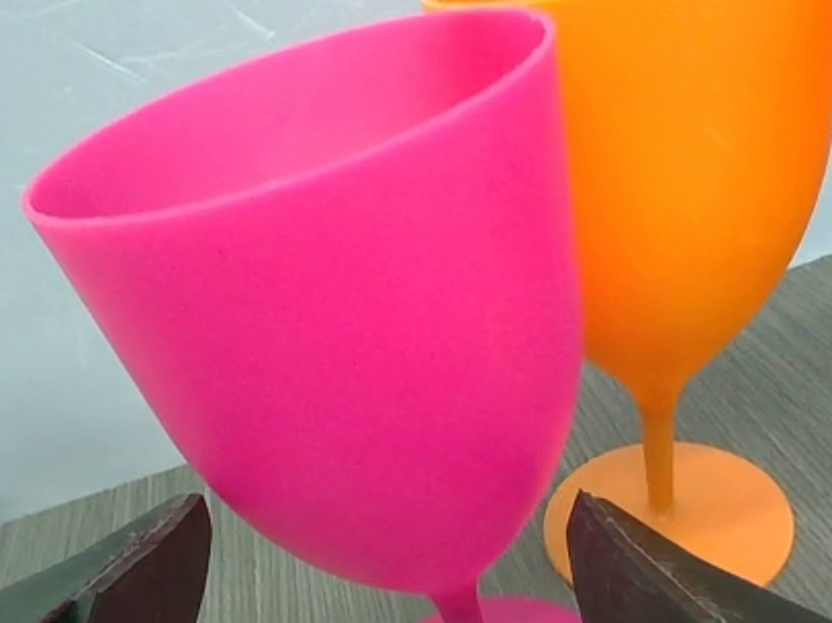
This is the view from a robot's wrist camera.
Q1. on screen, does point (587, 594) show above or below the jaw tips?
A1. below

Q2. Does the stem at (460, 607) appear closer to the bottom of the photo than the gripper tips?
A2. yes

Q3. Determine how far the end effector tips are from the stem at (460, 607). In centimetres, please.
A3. 3.4 cm

